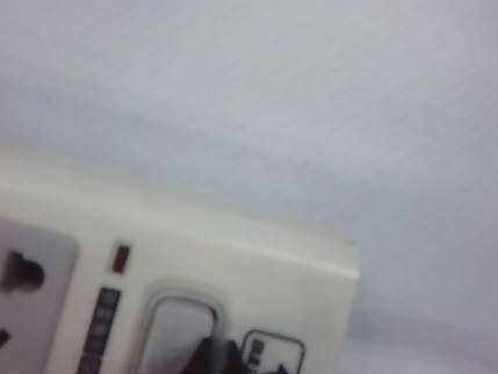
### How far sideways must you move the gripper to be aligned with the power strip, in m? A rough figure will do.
Left by 0.03 meters

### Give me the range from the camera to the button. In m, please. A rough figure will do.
0.10 meters

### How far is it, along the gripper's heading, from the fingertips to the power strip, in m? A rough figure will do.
0.01 meters

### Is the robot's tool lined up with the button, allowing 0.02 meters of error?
Yep

